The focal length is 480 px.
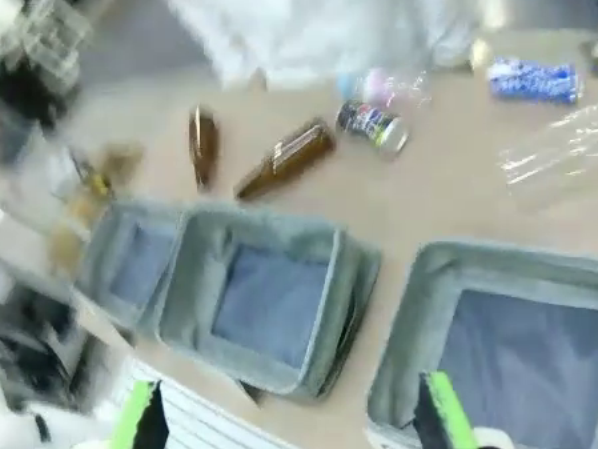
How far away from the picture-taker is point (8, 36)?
4.05 metres

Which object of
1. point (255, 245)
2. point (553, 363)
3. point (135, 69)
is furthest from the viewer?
point (135, 69)

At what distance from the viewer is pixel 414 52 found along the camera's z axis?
2.962 feet

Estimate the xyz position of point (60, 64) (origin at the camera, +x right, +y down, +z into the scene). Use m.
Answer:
(-2.510, -1.734, 4.498)

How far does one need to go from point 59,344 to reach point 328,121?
1.93m

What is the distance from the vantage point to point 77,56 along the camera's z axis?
4621 mm

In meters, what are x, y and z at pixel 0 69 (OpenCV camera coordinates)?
(-2.674, -1.441, 3.617)

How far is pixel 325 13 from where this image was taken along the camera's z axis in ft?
2.67

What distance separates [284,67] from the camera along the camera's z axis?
3.081 ft

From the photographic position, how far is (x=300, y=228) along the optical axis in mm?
619

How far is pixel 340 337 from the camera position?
59.2cm

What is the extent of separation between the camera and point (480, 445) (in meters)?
0.10

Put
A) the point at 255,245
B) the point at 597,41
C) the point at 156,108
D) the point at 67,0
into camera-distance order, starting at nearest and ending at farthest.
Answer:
the point at 255,245, the point at 597,41, the point at 156,108, the point at 67,0

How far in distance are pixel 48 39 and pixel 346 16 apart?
473.3 cm

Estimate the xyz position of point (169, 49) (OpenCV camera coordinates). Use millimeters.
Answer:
(-993, -1370, 3498)

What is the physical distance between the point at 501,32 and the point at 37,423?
2063 millimetres

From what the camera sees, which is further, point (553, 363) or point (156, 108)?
point (156, 108)

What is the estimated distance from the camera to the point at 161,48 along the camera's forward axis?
360.7 cm

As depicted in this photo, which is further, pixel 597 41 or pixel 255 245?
pixel 597 41

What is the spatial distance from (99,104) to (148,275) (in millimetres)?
3445

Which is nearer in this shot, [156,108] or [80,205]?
[80,205]

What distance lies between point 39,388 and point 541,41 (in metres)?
2.83

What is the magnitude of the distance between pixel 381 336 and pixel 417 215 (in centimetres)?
17.3
